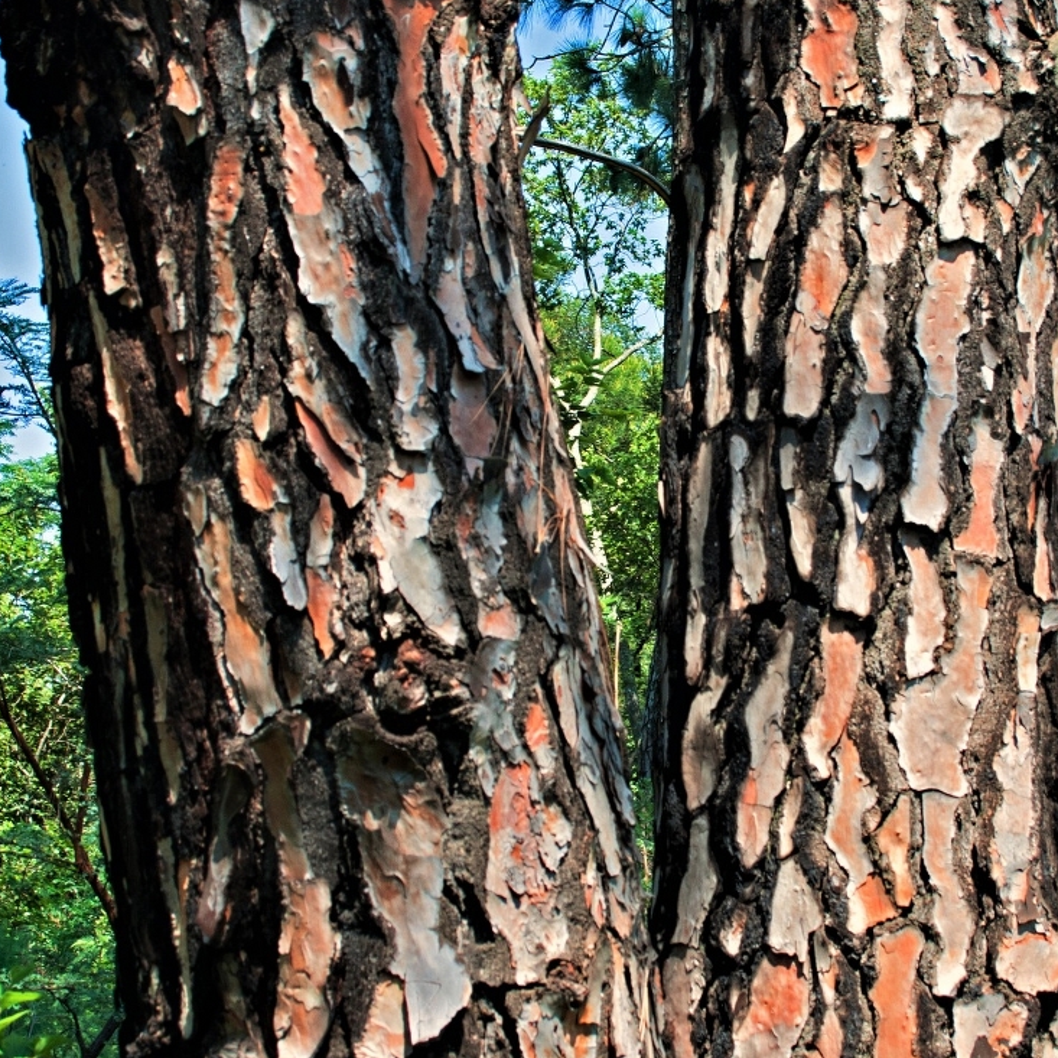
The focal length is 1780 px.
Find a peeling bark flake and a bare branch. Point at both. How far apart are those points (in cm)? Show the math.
Peeling bark flake: at (407, 881), depth ≈ 128.7 cm
Bare branch: at (606, 162), depth ≈ 210.2 cm
Difference in the image plane ≈ 69.7 cm
Depth difference = 210.2 - 128.7 = 81.5 cm
Straight-line distance = √(difference in the image plane² + depth difference²) = √(69.7² + 81.5²) = 107.2 cm
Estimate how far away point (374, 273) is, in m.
1.37
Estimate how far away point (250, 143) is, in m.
1.36
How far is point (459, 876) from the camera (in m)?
1.30
